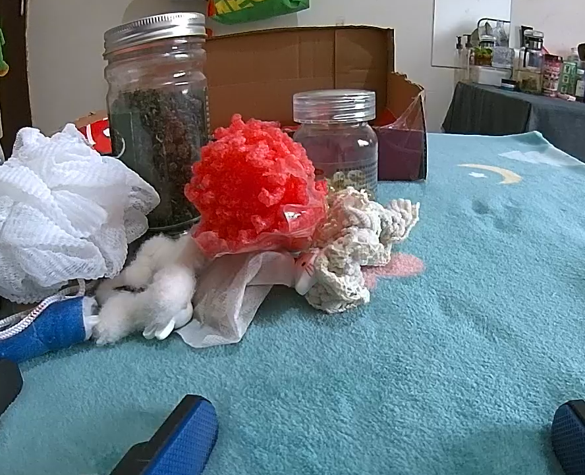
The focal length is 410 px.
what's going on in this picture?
a bunch of items, including glass jars, a mesh pouf and a bumpy red ball-like thing, sit on a fuzzy blue-green surface with a cardboard box behind them.

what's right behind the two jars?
an open cardboard box is behind them.

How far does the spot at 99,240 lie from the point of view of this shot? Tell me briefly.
Approximately 15.4 cm.

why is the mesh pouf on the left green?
it's actually white, not green.

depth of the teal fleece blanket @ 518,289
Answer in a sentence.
It's roughly 15.7 cm from the lens.

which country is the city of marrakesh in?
marrakesh is in morocco.

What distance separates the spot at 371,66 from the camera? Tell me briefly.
Approximately 50.1 cm.

